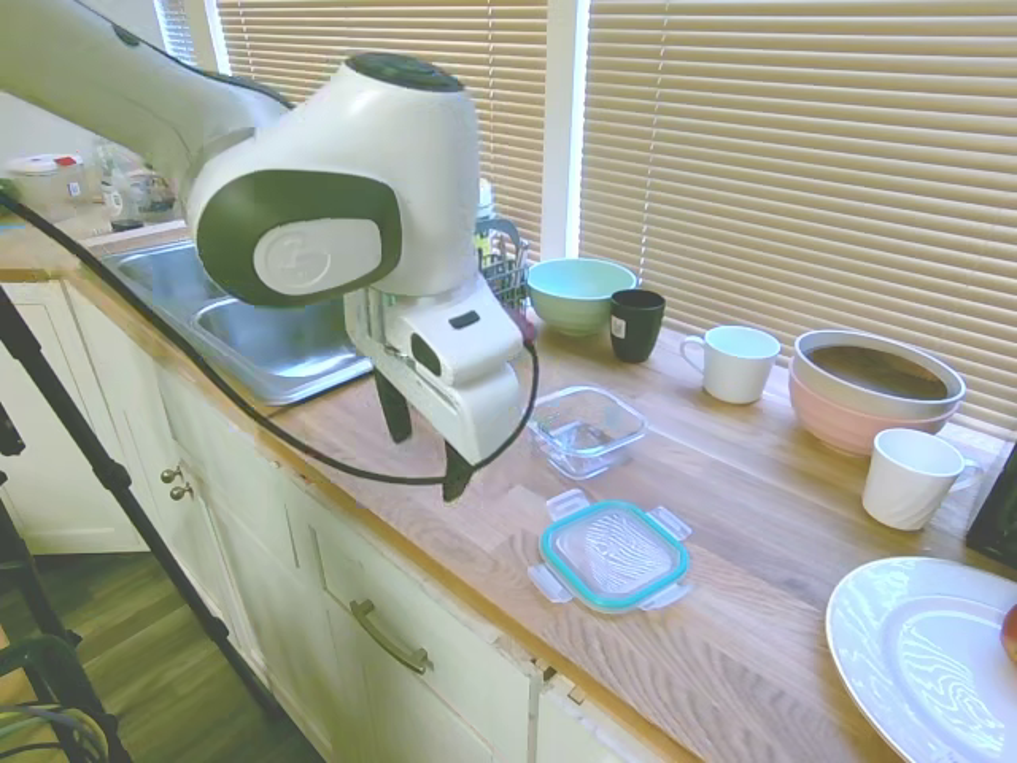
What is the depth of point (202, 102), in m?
0.375
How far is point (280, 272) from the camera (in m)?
0.333
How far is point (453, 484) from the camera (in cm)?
52.7
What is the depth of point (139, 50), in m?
0.350
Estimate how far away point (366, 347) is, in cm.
53.3
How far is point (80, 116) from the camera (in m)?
0.349
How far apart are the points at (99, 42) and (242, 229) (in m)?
0.136
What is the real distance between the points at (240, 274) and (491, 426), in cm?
18.9
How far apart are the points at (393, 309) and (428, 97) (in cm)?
13.5
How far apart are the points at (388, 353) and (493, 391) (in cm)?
11.9
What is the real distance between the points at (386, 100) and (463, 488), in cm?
32.9
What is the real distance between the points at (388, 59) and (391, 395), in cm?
28.6
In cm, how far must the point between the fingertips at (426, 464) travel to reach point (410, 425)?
4.3
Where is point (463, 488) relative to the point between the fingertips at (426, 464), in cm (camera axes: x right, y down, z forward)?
3.6, 1.7, -3.0
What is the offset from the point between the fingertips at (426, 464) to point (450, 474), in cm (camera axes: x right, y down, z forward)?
2.8, -0.1, -6.5
